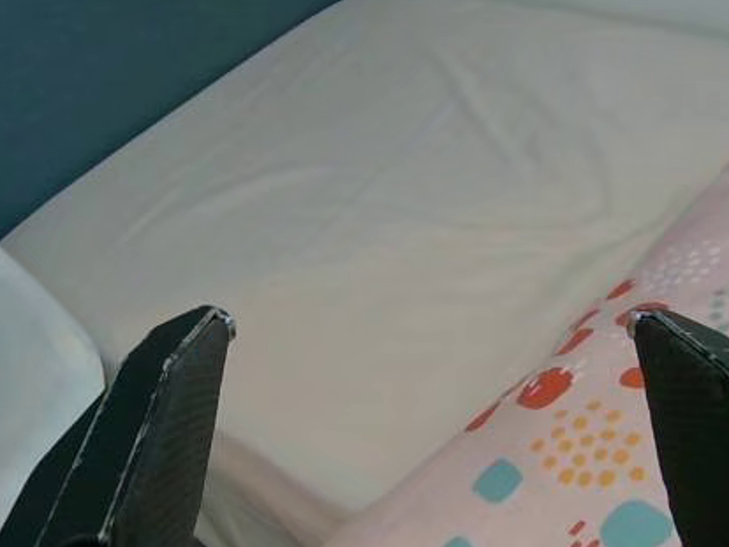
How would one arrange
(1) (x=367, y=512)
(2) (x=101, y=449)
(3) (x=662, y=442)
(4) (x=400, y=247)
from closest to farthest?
(2) (x=101, y=449) → (3) (x=662, y=442) → (1) (x=367, y=512) → (4) (x=400, y=247)

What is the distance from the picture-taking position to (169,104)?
1031mm

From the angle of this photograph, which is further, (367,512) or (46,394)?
(46,394)

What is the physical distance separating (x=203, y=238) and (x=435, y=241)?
26.5 cm

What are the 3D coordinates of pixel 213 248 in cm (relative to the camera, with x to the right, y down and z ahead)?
(-17.1, -2.9, 82.4)

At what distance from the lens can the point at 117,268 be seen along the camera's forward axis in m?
0.821

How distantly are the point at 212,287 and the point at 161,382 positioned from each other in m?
0.718

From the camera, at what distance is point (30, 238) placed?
0.879 meters

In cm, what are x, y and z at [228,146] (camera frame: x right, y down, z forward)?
(-18.0, -16.7, 95.0)

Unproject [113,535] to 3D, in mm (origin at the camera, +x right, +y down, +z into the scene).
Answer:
(-23, 24, 70)

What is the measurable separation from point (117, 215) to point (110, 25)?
253mm

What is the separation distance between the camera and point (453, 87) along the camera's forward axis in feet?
3.200

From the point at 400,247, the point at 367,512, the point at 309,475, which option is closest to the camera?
the point at 367,512

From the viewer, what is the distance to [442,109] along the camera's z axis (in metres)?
0.941

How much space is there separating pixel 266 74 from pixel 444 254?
459mm

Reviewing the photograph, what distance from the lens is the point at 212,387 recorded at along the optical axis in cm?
10.6

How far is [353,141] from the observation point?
919mm

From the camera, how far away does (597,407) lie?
1.275 feet

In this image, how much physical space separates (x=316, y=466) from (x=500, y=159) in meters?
0.440

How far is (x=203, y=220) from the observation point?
0.856 meters

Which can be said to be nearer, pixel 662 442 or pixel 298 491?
pixel 662 442

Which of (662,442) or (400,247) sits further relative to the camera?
(400,247)

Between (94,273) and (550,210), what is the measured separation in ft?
1.682
